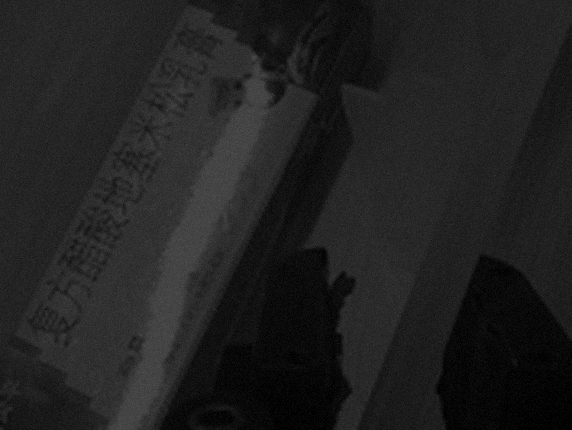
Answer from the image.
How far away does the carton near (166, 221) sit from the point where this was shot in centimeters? 16.1 centimeters
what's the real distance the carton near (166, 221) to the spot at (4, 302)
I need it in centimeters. 6.2 centimeters
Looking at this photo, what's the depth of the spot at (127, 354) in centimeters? 15.4 centimeters
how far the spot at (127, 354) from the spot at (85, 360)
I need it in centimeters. 1.0 centimeters
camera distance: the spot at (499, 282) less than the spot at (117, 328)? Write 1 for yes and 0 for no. 1
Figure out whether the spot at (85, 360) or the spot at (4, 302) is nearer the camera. the spot at (85, 360)
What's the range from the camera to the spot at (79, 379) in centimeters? 15.3 centimeters
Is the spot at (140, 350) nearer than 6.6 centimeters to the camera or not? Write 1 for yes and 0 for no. 0
